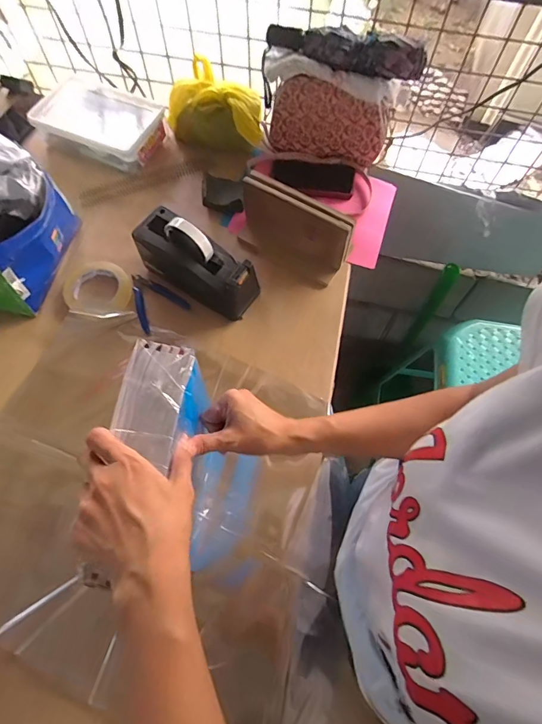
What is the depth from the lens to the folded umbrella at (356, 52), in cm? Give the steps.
Opposite edges: (265, 38), (426, 63)
Physical size parallel to the image plane ≈ 27.6 cm
Size in the image = √((426 - 265)² + (63 - 38)²) = 163 px
Focal length ≈ 410 px
Distance from the camera = focal length · physical size / size in the image = 410 · 27.6 / 163 = 69.4 cm
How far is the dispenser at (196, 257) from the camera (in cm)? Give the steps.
Opposite edges: (138, 225), (254, 301)
Physical size parallel to the image plane ≈ 22.0 cm
Size in the image = √((254 - 138)² + (301 - 225)²) = 139 px
Distance from the camera = focal length · physical size / size in the image = 410 · 22.0 / 139 = 64.9 cm
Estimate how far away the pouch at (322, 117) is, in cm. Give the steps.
Opposite edges: (272, 111), (387, 132)
Physical size parallel to the image plane ≈ 22.9 cm
Size in the image = √((387 - 272)² + (132 - 111)²) = 117 px
Distance from the camera = focal length · physical size / size in the image = 410 · 22.9 / 117 = 80.2 cm
